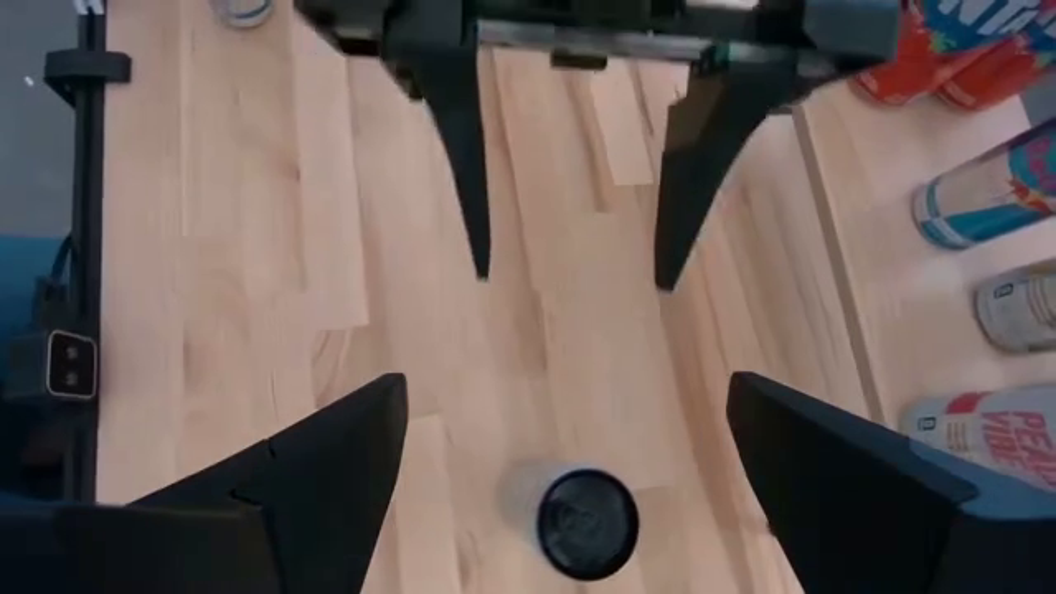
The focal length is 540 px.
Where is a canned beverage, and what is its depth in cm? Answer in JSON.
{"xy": [1017, 294], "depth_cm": 33.3}
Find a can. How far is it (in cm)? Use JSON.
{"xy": [992, 197], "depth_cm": 32.0}
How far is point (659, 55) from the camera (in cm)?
17.5
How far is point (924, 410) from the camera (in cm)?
31.1
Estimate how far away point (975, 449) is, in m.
0.273
